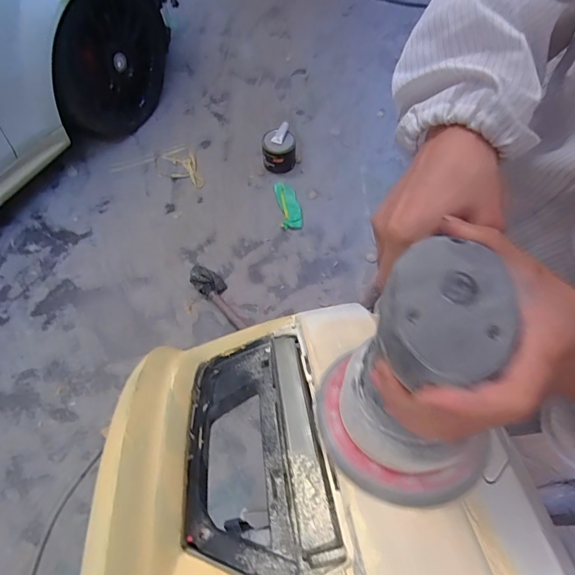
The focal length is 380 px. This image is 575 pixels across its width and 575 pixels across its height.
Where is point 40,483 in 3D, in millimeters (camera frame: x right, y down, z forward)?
(-776, 617, 1205)

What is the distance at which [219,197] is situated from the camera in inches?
69.07

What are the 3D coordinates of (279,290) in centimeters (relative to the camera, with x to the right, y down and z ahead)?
(-3.3, 1.2, 153.3)

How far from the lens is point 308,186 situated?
175.4 centimetres

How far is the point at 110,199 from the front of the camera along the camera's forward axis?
5.788 feet

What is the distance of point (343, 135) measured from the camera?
1.933m

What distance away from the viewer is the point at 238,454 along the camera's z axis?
4.128ft

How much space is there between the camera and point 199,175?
1.797 metres

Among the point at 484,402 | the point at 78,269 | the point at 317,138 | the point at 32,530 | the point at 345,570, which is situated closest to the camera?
the point at 484,402

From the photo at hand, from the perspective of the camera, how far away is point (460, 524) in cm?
28.2

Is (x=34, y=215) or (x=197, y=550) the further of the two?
(x=34, y=215)

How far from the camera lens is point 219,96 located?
6.858ft

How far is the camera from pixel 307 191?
1745 millimetres

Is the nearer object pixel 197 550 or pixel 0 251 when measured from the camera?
pixel 197 550

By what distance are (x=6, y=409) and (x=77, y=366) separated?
25.3 centimetres

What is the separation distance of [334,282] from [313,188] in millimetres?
475

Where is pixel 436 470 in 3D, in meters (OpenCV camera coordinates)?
(0.112, 0.138, 0.288)

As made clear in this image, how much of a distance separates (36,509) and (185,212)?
1179 millimetres

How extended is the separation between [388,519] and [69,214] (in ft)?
6.032

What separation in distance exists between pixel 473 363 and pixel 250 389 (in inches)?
12.35

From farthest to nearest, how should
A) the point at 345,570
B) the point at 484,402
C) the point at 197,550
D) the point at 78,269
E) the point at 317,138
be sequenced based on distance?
1. the point at 317,138
2. the point at 78,269
3. the point at 197,550
4. the point at 345,570
5. the point at 484,402

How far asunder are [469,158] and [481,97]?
4.0 cm

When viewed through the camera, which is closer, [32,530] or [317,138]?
[32,530]
